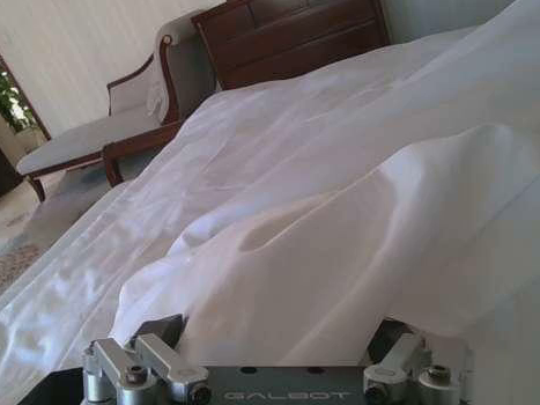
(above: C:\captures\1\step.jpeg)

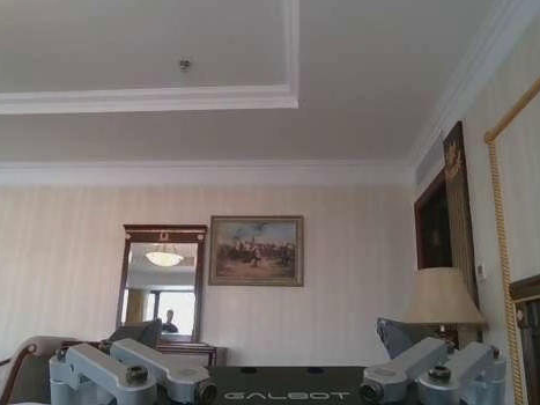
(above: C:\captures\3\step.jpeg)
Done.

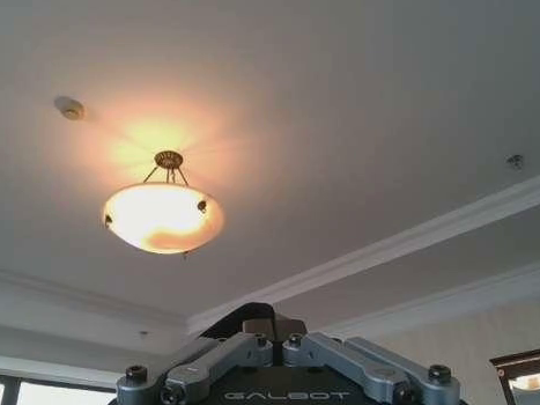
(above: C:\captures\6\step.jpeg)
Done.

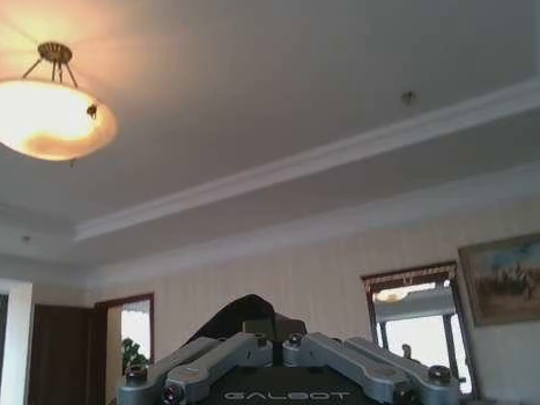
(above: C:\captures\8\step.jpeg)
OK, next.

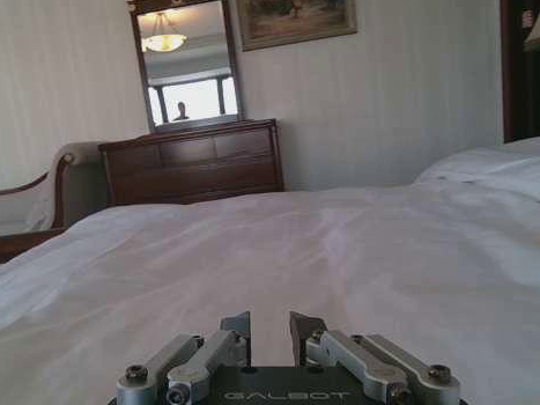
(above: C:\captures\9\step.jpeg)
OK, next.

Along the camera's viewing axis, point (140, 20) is 10.3 feet out.
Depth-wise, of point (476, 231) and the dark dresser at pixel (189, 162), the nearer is point (476, 231).
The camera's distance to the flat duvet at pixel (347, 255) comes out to 2.0 feet.
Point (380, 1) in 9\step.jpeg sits 10.2 feet from the camera.
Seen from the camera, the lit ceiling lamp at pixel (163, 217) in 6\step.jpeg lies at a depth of 6.6 feet.
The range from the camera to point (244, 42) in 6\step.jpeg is 5.7 feet.
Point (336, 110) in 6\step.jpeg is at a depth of 6.8 feet.
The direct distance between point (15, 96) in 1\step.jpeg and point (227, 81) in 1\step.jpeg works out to 9.5 feet.
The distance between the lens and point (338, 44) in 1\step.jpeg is 9.3 feet.
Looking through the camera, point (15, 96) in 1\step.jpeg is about 15.5 feet away.
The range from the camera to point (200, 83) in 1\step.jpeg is 10.6 feet.
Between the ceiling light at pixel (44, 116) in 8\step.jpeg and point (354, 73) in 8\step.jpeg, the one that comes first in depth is the ceiling light at pixel (44, 116) in 8\step.jpeg.
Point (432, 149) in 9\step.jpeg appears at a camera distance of 10.6 feet.
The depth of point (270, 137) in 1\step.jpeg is 3.3 feet.
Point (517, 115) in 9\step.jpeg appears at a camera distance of 10.0 feet.
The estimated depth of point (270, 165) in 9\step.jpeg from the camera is 9.3 feet.
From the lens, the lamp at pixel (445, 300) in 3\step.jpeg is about 7.4 feet away.
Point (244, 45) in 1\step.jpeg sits 9.7 feet from the camera.
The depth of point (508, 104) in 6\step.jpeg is 6.9 feet.
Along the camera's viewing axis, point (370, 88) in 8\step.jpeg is 8.1 feet out.
